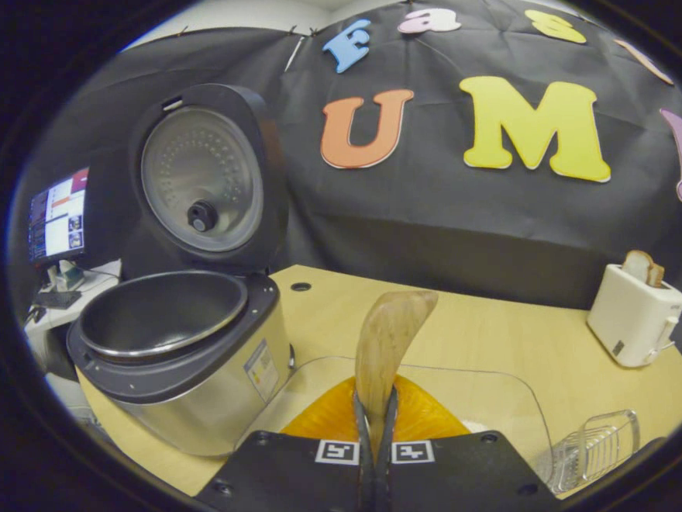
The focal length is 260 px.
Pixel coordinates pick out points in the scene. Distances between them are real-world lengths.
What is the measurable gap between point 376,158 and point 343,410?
2.288ft

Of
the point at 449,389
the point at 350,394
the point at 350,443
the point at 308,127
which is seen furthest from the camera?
the point at 308,127

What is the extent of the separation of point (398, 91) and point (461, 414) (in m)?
0.868

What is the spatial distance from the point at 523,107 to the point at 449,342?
63.7cm

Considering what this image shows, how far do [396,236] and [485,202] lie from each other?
26.4 cm

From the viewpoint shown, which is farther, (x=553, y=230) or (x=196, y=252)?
(x=553, y=230)

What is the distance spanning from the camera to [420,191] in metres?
0.596

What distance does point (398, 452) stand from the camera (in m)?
0.056

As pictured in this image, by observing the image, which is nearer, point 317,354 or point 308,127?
point 317,354

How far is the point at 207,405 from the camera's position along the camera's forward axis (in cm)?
13.2

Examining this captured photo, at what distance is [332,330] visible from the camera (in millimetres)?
462

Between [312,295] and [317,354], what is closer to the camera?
[317,354]

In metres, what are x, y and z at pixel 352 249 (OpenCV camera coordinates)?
(0.035, -0.023, 0.776)

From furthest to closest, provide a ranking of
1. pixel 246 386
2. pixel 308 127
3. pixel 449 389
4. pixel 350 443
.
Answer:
pixel 308 127
pixel 449 389
pixel 246 386
pixel 350 443

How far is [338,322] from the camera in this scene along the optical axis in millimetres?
497

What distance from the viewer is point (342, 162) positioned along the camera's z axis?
72.7 cm

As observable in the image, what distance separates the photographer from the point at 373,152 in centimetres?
66.2

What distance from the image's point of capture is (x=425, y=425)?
0.076 meters

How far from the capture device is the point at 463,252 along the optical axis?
56.1 cm

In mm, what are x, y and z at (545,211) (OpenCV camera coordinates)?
(445, -121, 404)

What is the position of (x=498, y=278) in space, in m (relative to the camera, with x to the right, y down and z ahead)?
(0.386, 0.060, 0.521)

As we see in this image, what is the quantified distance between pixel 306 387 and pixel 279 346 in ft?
0.359

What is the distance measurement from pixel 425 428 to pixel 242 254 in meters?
0.257
